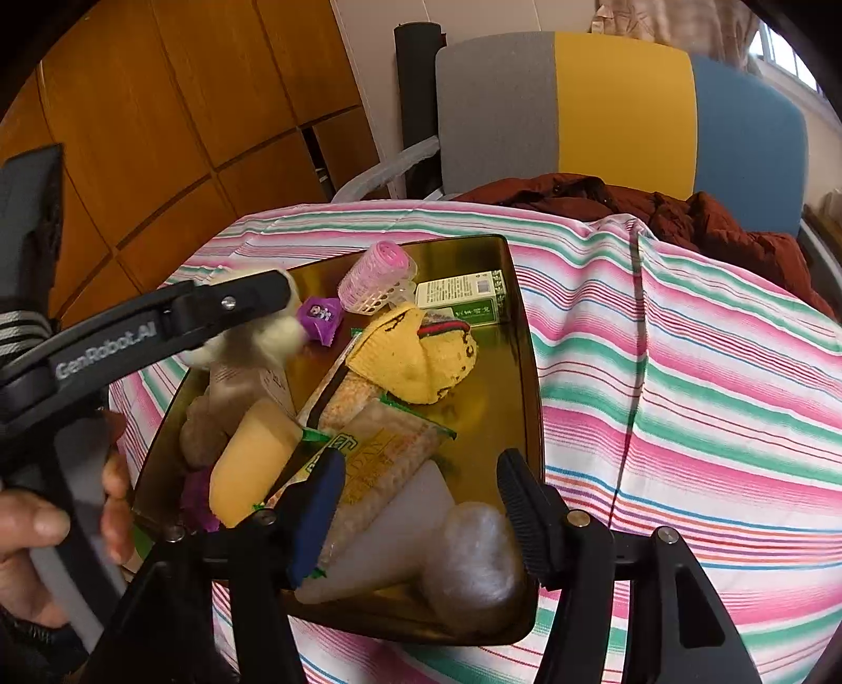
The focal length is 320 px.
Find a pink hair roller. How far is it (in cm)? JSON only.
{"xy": [377, 282], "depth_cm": 26.0}
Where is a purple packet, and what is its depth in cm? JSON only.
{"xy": [318, 316], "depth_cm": 27.8}
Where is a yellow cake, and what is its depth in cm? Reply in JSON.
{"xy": [253, 464], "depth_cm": 15.3}
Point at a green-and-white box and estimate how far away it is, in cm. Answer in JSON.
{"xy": [462, 294], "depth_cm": 24.0}
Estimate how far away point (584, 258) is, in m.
0.299
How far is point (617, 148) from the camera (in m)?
0.557
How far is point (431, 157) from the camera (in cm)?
92.1
